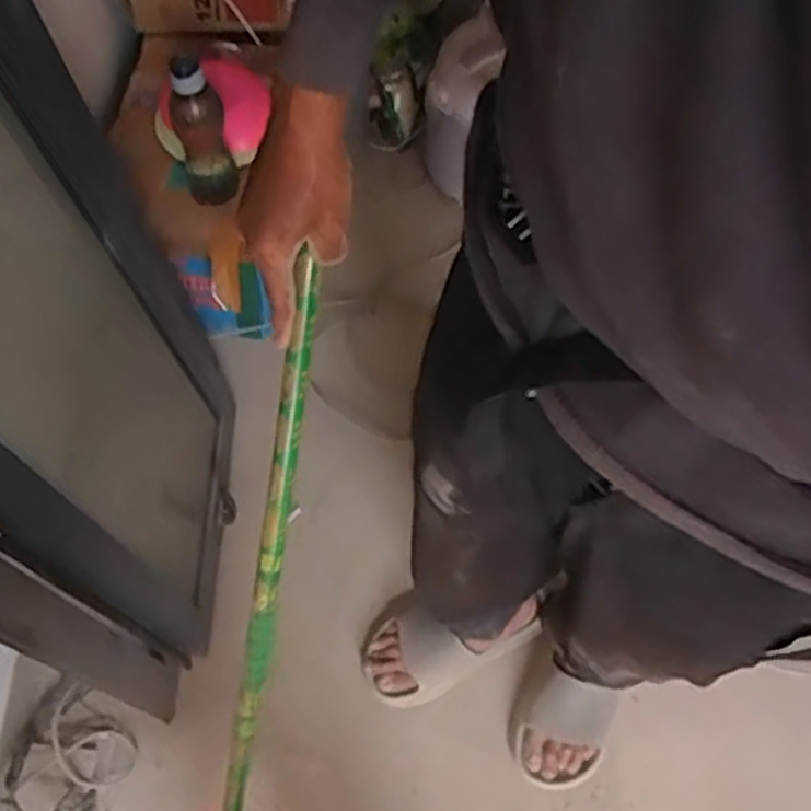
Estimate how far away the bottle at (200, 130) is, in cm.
120.7
